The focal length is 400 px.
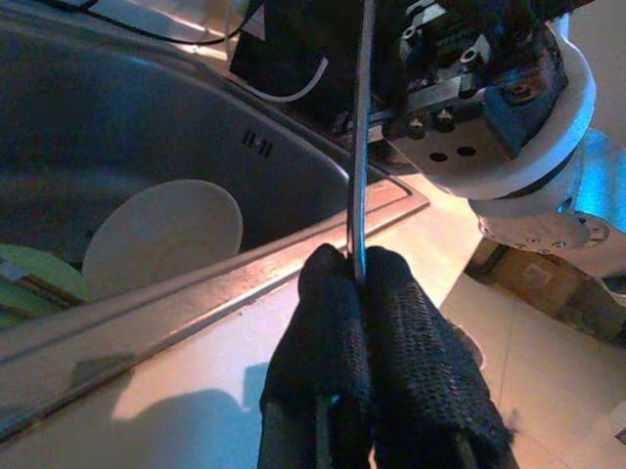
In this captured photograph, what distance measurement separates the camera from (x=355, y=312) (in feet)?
0.231

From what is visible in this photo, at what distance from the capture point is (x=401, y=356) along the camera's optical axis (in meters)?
0.062

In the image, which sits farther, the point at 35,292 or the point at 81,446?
the point at 35,292

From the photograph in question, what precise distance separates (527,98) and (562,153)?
1.07 inches

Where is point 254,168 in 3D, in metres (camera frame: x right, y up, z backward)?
(-0.079, 0.088, -0.502)

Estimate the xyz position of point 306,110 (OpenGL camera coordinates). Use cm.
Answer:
(-1.4, 17.4, -53.8)

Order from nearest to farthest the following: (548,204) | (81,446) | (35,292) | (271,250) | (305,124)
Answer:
(81,446)
(548,204)
(271,250)
(35,292)
(305,124)

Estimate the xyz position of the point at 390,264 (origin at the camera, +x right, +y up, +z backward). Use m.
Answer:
(0.016, -0.006, -0.084)

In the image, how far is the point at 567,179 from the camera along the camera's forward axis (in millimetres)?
160

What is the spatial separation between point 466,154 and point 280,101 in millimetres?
443

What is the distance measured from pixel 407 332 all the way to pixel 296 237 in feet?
0.625

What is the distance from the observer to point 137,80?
47.6cm

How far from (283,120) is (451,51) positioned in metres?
0.383

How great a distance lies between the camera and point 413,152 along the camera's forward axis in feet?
0.458

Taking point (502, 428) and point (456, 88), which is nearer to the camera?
point (502, 428)

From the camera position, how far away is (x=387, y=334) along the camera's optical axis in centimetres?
6.6

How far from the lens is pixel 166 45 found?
51.0 centimetres

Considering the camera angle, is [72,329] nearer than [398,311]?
No

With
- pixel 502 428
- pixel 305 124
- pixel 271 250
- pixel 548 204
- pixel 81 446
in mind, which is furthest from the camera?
pixel 305 124

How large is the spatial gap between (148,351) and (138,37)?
47.6 centimetres

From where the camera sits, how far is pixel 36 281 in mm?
367

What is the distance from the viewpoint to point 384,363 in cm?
6.3

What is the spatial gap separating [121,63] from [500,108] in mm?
475
